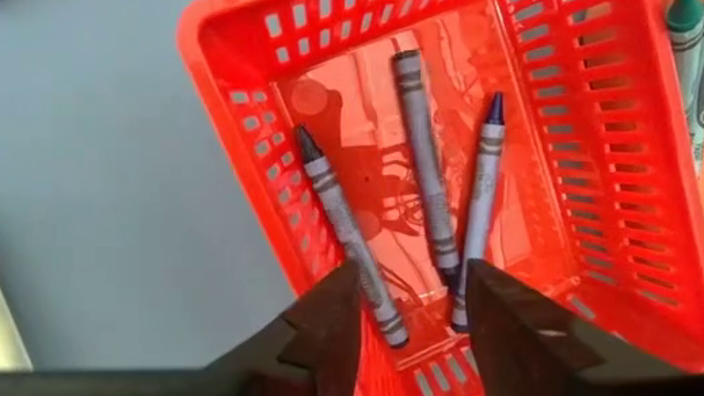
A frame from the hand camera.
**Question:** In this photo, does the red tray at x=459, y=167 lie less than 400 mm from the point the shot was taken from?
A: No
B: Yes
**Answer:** B

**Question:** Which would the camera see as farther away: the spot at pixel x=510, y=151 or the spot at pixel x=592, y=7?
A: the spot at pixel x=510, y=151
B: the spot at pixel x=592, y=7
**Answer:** A

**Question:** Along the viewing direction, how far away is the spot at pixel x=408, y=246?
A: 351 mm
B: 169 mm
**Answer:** B

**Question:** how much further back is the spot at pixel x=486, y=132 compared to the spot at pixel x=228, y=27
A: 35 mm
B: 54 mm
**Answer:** B

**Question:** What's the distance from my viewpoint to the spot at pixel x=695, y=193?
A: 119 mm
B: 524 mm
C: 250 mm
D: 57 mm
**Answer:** A

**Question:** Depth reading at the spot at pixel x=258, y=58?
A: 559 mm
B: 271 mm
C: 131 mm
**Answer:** C

